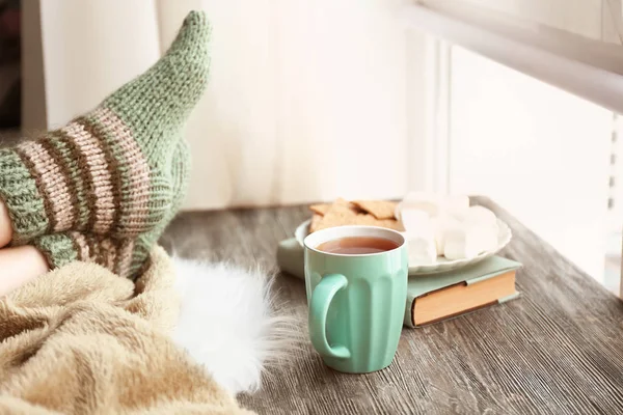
Quick one: the white plate or the mint green mug, which is farther out from the camera? Format: JSON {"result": "white plate"}
Out of the surface at (620, 91) and the striped knitted sock at (115, 247), which one is the farther away? Format: JSON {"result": "striped knitted sock at (115, 247)"}
Estimate the camera's range to the surface at (15, 270). (in inches) Format: JSON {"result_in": 35.6}
Estimate how far the white plate at (441, 260) lies from the mint green mug at (356, 300) in the physical scene. (in inches) Format: JSON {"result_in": 5.8}
